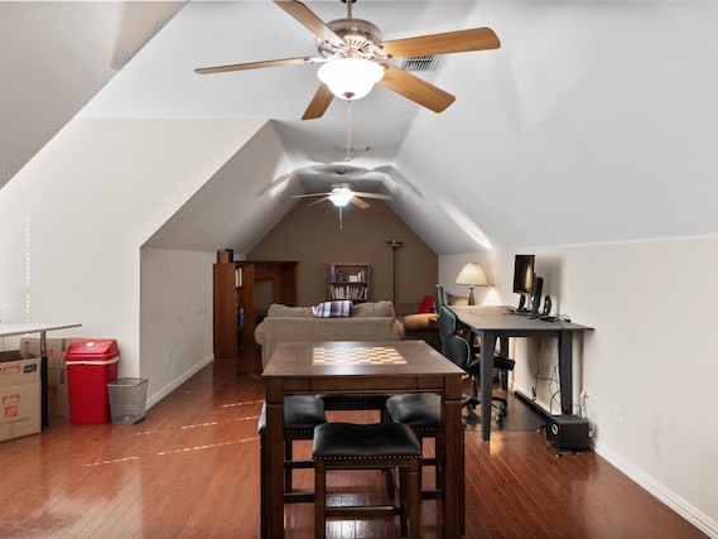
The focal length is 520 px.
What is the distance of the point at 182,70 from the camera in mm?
3509

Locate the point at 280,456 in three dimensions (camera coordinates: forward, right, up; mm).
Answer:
(2360, -355, -846)

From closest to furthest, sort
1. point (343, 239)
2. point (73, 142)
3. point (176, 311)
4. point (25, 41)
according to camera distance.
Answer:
point (25, 41)
point (73, 142)
point (176, 311)
point (343, 239)

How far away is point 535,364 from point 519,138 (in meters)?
2.40

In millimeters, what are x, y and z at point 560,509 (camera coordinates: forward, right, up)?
(2909, 1109, -1318)

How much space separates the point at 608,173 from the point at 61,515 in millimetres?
3608

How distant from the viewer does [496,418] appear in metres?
4.68

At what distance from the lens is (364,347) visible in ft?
10.5

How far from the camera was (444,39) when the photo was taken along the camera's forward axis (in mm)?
2096

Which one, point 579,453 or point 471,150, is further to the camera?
point 471,150

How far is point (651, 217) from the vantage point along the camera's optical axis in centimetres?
303

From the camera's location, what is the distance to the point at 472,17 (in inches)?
111

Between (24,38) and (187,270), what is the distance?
4625mm

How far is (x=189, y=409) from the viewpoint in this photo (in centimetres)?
485

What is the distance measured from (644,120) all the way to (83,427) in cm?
453

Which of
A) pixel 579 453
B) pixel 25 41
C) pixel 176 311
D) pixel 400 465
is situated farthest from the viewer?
pixel 176 311

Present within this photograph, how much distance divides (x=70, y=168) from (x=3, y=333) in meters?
1.60

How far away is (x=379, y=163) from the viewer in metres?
6.84

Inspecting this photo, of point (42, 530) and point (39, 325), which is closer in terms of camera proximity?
point (42, 530)

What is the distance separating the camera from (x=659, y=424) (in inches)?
123

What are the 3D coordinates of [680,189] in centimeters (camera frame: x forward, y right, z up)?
(265, 160, 40)

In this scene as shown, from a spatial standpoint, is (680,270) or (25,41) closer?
(25,41)

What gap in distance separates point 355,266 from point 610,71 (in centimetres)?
779
